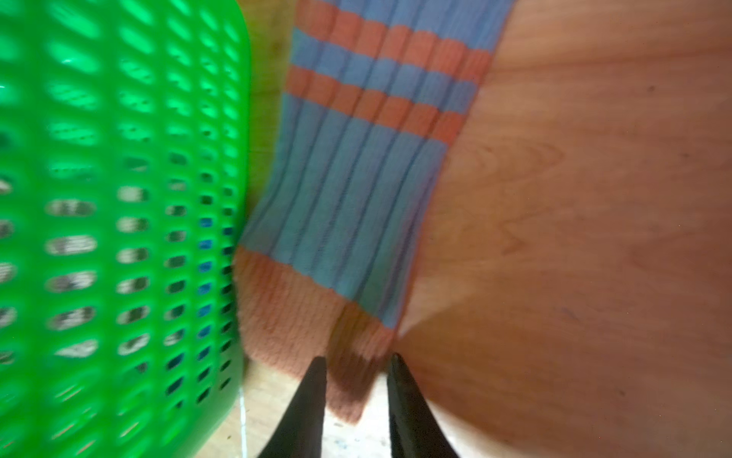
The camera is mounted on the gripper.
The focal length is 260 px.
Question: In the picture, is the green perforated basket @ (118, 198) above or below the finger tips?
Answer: above

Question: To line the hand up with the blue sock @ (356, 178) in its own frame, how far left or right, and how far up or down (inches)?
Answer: 0.1 in to the left, 2.3 in up

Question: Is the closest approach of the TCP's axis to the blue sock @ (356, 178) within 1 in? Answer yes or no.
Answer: no

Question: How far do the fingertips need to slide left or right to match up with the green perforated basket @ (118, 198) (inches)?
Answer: 2.5 in to the left

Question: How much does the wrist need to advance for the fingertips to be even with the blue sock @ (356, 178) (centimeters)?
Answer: about 3.1 cm

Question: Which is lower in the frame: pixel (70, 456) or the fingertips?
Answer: pixel (70, 456)

